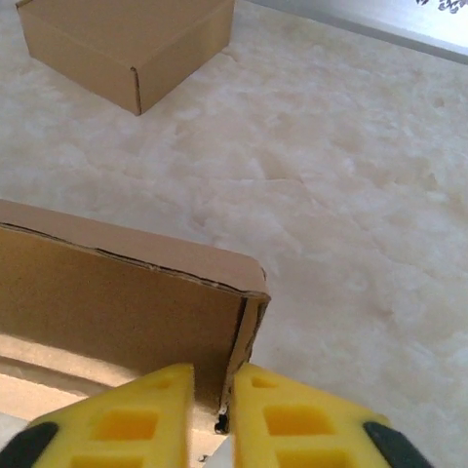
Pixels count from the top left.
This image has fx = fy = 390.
How should the TCP move, along its own three axes, to reach the brown cardboard box at (127, 51)? [mm] Number only. Positive means right and down and forward.
(-69, -75, +302)

